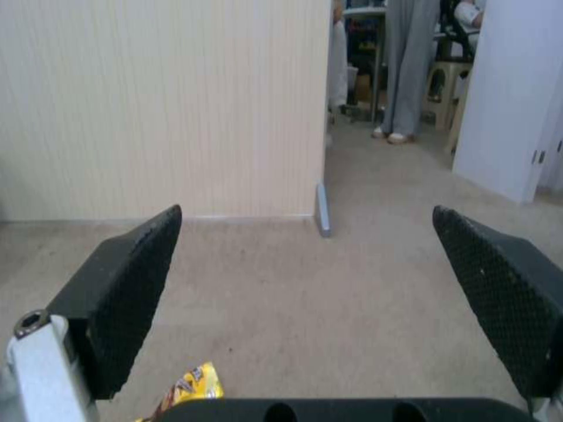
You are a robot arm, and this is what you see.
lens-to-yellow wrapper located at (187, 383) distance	0.53 m
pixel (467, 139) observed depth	1.50 m
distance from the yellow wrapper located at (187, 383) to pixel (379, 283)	0.56 m
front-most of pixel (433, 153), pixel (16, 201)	Pixel (16, 201)
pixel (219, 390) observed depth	0.53 m
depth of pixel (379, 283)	0.84 m
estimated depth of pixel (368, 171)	1.69 m
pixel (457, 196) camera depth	1.41 m
